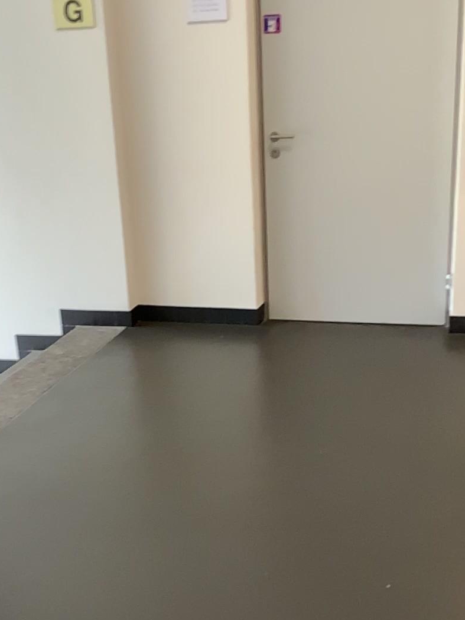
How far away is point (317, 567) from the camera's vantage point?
2809 millimetres

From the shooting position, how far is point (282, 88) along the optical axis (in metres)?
4.95

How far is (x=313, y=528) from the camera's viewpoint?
3048mm

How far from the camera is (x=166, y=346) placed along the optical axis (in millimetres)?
4903

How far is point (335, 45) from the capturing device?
4814 mm

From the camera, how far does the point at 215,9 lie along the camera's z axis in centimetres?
478

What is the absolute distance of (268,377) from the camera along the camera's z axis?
14.4 ft

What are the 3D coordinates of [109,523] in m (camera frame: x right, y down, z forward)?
(-0.42, 0.72, 3.14)

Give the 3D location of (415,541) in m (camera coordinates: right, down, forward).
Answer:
(0.58, 0.73, 2.93)

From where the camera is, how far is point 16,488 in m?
3.42

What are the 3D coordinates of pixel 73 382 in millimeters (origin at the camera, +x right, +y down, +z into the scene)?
(-758, 344, 4460)

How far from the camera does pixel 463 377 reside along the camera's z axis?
427cm
